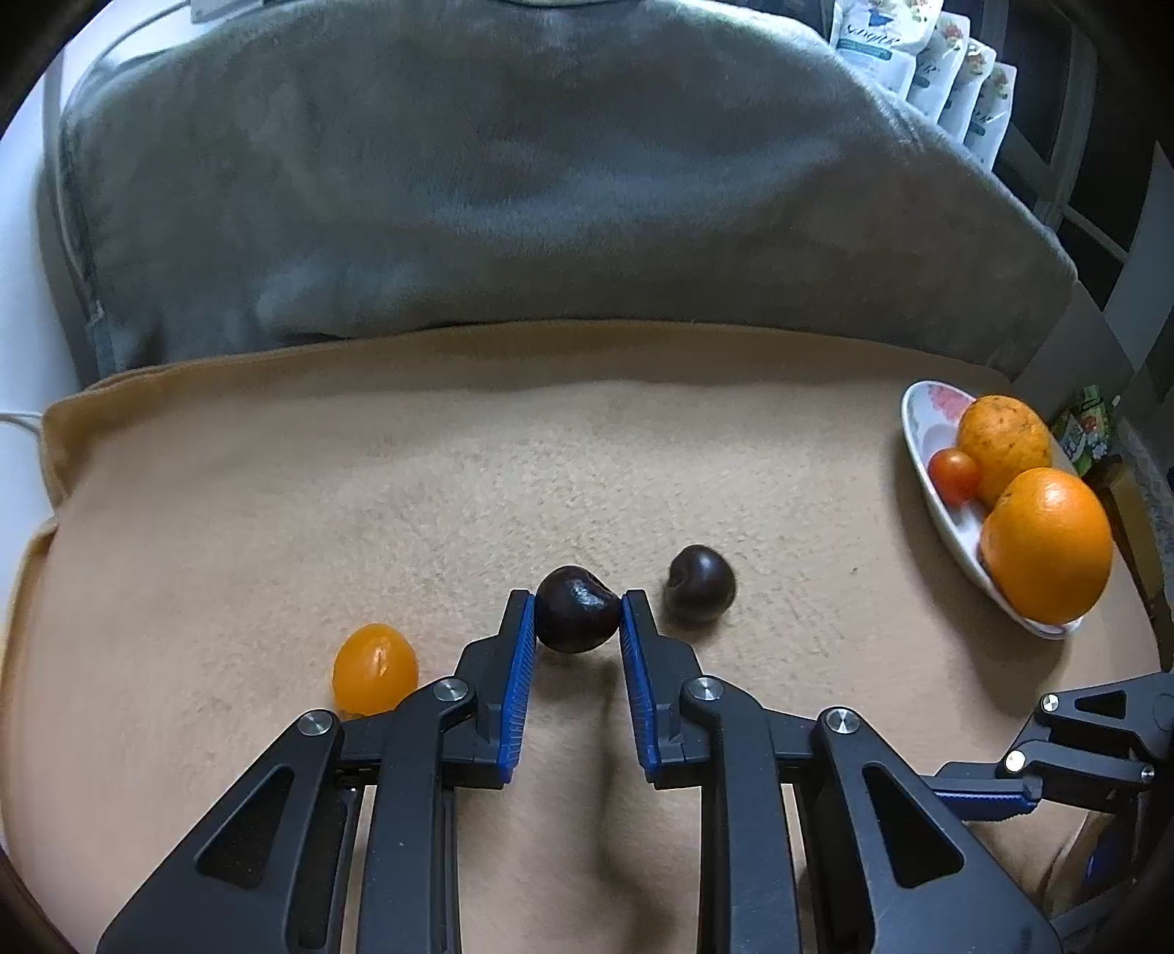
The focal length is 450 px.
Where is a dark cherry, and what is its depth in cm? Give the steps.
Position in the image: (576, 607)
Opposite edges: (578, 566), (578, 653)
Size in the image = 653 - 566 = 87 px
True size ≈ 2.4 cm
Distance from the camera = focal length × true size / size in the image = 450 × 2.4 / 87 = 12.4 cm
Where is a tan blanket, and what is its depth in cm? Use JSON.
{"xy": [367, 475], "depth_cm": 15.9}
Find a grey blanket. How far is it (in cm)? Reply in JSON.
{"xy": [514, 183], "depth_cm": 14.6}
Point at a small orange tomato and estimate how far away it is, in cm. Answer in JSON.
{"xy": [374, 670], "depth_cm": 10.4}
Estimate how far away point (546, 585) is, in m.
0.12
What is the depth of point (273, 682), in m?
0.11
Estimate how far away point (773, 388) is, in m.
0.23
